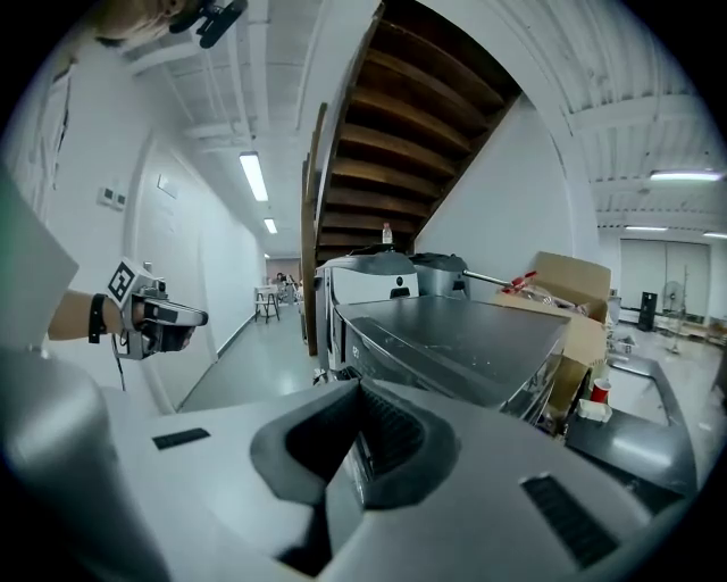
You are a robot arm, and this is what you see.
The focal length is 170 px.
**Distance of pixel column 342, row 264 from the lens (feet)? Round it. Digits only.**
3

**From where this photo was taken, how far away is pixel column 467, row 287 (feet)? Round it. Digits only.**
4

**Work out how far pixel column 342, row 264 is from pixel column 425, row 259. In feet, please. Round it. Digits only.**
2

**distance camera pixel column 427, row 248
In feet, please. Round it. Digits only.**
6

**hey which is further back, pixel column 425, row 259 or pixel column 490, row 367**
pixel column 425, row 259

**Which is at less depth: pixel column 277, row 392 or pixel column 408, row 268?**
pixel column 408, row 268

